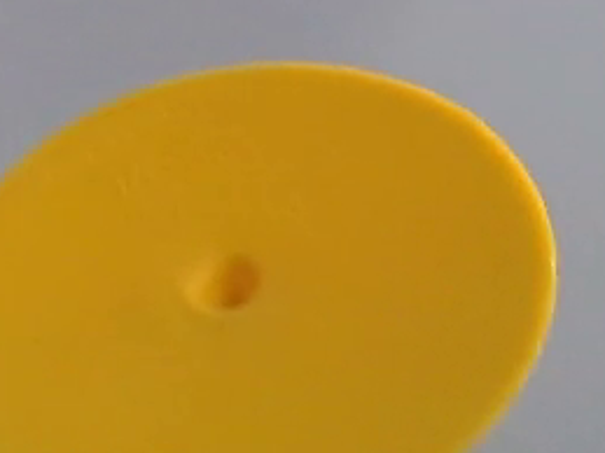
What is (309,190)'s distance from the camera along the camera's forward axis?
0.381 feet

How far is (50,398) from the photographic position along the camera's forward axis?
0.328 feet

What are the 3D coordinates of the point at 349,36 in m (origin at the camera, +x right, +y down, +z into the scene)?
(0.026, -0.113, 0.573)

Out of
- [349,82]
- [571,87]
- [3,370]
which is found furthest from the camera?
[571,87]

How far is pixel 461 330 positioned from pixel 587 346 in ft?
1.649

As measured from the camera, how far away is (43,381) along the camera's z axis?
10.2 cm

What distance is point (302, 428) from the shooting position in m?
0.094

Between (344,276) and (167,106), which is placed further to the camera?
(167,106)

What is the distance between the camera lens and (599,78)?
0.570 metres

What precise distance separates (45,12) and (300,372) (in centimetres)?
52.8

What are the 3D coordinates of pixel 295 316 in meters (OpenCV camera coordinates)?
(-0.001, 0.010, 0.104)

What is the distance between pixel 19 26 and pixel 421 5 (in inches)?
9.79

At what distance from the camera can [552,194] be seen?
571mm

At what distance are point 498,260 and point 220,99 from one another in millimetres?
46

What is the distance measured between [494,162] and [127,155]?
4.8cm

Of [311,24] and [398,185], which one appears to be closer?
[398,185]

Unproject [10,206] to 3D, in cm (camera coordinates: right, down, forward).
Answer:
(-4.0, -0.3, 12.1)

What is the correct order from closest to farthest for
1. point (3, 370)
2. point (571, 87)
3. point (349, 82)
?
1. point (3, 370)
2. point (349, 82)
3. point (571, 87)

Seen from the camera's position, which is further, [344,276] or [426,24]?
[426,24]

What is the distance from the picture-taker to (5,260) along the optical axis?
4.53 inches

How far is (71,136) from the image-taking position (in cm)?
12.8

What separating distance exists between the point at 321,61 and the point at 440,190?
470 mm

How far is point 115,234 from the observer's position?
11.6cm
